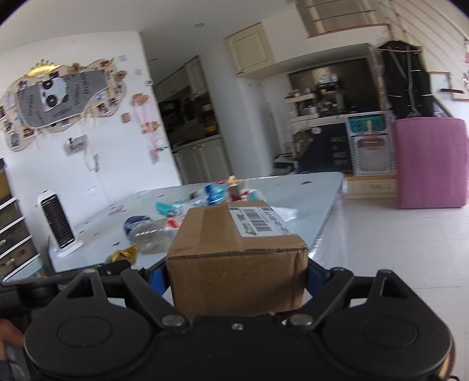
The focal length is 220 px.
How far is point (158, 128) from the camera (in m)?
1.46
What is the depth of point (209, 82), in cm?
232.4
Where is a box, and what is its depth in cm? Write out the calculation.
Pixel: (237, 258)
Edge pixels: (166, 264), (307, 254)
Apparent size = sqrt((307 - 166)**2 + (264 - 254)**2) = 141 px
True size ~ 6.8 cm
Distance from the camera = focal length * true size / apparent size = 220 * 6.8 / 141 = 10.6 cm
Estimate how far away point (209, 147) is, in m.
2.78
